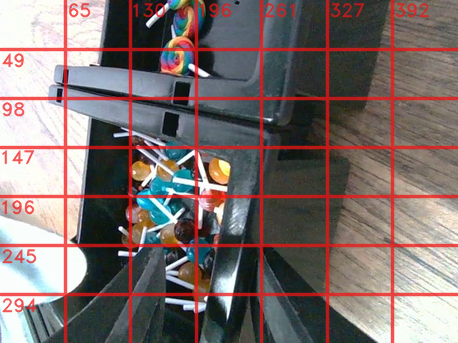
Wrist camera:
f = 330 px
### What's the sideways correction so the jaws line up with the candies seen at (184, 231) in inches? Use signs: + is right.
-0.5

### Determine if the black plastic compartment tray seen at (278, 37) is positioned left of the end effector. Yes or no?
No

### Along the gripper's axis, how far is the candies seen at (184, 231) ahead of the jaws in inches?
2.9

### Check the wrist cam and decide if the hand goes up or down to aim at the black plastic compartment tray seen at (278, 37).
up

